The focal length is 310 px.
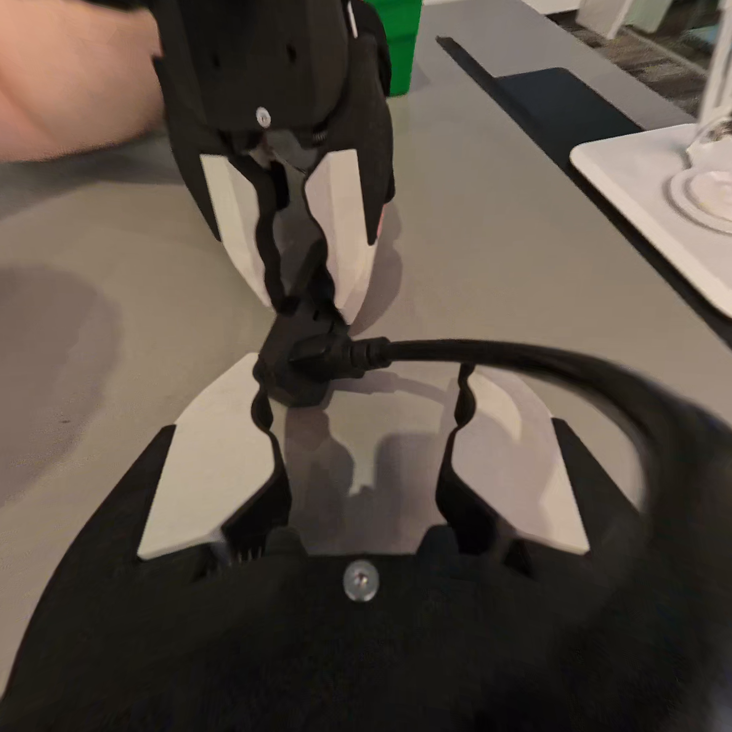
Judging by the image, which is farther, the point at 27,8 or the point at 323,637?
the point at 27,8

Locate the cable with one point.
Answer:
(535,360)

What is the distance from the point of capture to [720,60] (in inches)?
8.99

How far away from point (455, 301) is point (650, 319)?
13.4cm

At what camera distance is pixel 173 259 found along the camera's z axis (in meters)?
0.252

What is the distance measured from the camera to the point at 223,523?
0.062 metres

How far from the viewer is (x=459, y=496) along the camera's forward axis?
0.069 metres

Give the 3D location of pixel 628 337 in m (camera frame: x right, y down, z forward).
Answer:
(0.177, -0.019, 0.208)

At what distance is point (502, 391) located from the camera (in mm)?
100

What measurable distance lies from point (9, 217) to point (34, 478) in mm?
265

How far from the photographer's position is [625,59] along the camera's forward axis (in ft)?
6.677

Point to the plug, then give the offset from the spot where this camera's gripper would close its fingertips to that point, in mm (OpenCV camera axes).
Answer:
[313, 372], offset (-27, 10, 17)

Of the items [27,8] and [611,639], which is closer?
[611,639]

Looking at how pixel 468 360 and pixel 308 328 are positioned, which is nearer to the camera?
pixel 468 360

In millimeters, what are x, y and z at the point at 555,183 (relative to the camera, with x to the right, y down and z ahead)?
(176, -169, 284)

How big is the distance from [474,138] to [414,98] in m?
0.105

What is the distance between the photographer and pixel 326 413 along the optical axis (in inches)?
7.42

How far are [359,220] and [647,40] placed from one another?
3.596 metres

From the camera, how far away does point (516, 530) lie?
0.201 ft
